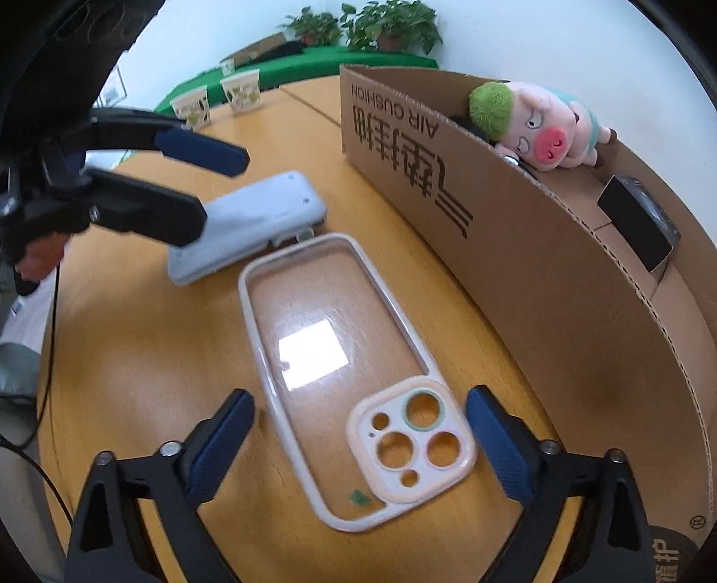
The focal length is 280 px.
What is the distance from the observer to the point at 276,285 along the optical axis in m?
0.141

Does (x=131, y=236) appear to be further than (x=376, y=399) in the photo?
Yes

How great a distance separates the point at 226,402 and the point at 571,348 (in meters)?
0.128

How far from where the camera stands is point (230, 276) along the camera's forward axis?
0.150 m

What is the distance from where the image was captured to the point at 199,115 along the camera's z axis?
304mm

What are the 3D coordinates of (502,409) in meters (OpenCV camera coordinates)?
(0.051, 0.035, 0.083)

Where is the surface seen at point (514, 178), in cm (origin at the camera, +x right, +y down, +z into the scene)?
(5.1, -4.3, 7.2)

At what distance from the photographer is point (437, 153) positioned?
0.337ft

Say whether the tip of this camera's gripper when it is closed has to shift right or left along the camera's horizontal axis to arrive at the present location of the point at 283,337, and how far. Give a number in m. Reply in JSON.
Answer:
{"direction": "left", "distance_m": 0.037}

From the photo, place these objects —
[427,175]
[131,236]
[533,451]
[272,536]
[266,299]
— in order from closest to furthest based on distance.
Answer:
[533,451], [272,536], [427,175], [266,299], [131,236]

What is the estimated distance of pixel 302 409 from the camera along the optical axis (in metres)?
0.109

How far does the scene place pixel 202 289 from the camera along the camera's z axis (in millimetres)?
147

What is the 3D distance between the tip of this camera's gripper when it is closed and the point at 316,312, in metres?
0.042

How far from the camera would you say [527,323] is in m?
0.095

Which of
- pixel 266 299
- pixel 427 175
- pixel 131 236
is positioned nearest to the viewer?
pixel 427 175

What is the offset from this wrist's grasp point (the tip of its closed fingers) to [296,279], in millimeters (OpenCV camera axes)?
(-34, -53, 13)

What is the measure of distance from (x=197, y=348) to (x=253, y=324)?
37 mm

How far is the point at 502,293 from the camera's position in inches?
4.10

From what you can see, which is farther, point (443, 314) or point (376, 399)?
point (443, 314)

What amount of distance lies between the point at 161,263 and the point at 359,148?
168 millimetres

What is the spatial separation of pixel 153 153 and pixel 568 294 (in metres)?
0.514

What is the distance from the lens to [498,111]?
0.169 m

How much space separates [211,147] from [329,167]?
0.354 ft

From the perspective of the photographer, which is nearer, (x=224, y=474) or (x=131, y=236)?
(x=224, y=474)

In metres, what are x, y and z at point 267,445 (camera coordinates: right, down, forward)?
(-0.039, 0.059, 0.104)

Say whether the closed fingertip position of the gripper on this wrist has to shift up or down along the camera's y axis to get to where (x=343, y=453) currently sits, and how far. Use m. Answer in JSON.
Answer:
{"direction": "down", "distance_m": 0.021}

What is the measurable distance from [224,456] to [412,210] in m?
0.151
